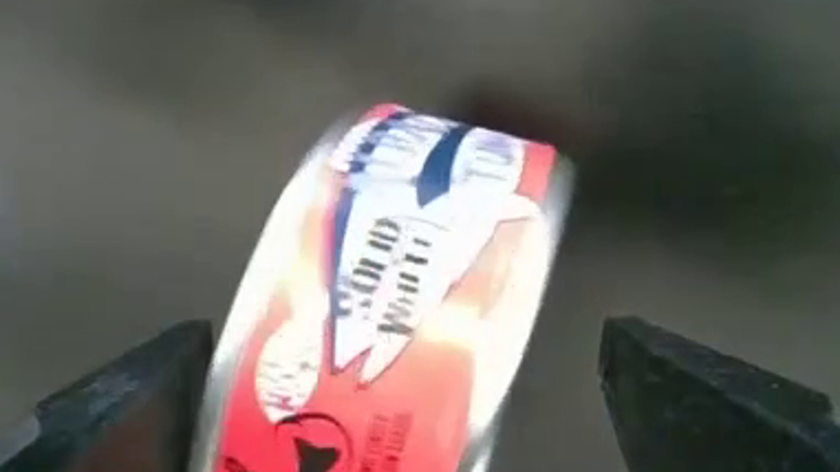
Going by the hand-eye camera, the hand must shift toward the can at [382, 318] up.
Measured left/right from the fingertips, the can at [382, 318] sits 6 millimeters left.
